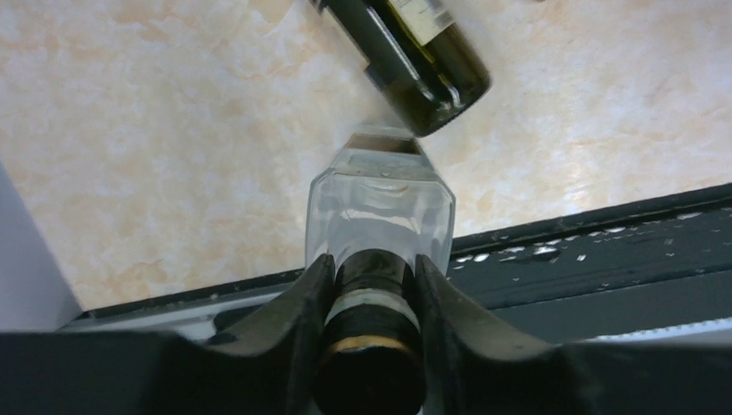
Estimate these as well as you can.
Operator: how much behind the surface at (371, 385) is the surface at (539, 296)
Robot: approx. 291 mm
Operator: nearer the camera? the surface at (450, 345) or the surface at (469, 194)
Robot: the surface at (450, 345)
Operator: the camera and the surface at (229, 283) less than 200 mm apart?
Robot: no
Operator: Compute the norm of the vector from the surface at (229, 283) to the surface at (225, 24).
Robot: approx. 256 mm
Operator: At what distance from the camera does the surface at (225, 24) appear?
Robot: approx. 334 mm
